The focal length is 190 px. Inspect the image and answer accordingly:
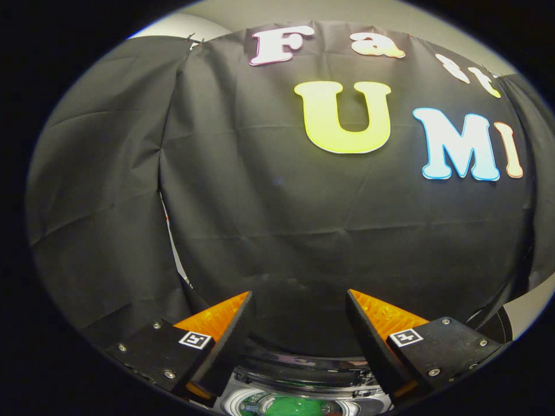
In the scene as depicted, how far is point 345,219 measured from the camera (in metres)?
0.56

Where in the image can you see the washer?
(304, 370)

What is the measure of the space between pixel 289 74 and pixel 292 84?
5.6cm

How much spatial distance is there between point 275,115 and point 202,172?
1.020ft

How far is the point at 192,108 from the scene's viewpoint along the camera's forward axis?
1.750 ft

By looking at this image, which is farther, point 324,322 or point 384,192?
point 324,322

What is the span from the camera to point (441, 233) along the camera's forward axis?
469 millimetres

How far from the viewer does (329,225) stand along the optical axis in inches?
22.37

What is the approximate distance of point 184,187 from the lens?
21.88 inches

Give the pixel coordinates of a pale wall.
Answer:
[535,303]

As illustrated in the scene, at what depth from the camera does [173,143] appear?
538 millimetres

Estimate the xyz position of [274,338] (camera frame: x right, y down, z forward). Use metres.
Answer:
(-0.041, 0.660, 0.652)

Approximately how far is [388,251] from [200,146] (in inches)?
28.87

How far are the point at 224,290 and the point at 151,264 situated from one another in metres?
0.28

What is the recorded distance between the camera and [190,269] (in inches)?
23.33

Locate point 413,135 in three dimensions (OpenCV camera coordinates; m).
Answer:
(0.436, -0.288, 0.466)

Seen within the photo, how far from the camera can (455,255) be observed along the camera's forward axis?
0.45 metres

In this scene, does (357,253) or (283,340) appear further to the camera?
(283,340)
